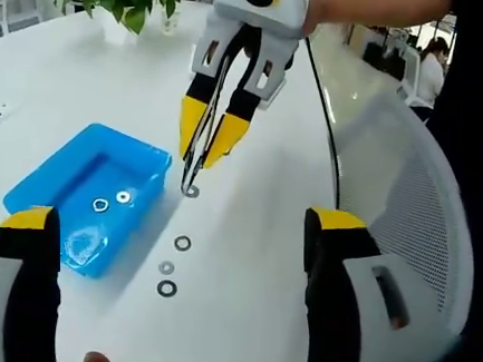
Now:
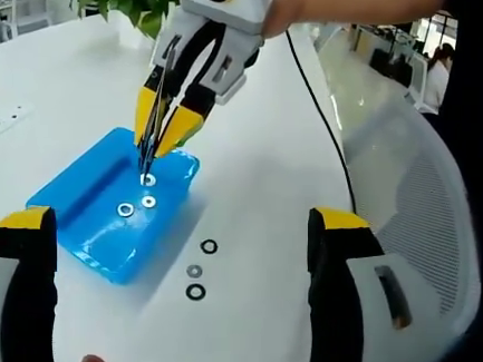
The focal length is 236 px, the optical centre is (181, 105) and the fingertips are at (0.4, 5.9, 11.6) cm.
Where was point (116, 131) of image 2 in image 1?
[92, 127]
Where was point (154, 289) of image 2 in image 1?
[125, 284]
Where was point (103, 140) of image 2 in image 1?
[78, 136]
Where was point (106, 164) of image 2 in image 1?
[83, 160]
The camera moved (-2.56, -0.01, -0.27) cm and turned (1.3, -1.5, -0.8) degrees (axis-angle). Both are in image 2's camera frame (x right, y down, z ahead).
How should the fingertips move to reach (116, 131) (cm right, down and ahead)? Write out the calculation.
Same point in image 1: (92, 127)
Lens distortion: too large to triangulate
Depth by eye ≈ 30.2 cm
Right of the camera ≈ -8.5 cm
Down from the camera ≈ 3.5 cm
Offset = (right, down, depth) − fingertips = (-8.5, 3.5, 30.2) − (0.4, 5.9, 11.6) = (-8.9, -2.4, 18.6) cm
If I closed now, would that point be between the fingertips? no
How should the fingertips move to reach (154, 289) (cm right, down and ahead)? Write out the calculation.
Same point in image 1: (125, 284)
Lens distortion: too large to triangulate
Depth by eye ≈ 17.7 cm
Right of the camera ≈ -2.6 cm
Down from the camera ≈ 17.8 cm
Offset = (right, down, depth) − fingertips = (-2.6, 17.8, 17.7) − (0.4, 5.9, 11.6) = (-3.0, 11.9, 6.1) cm
If I closed now, would that point be between the fingertips? no
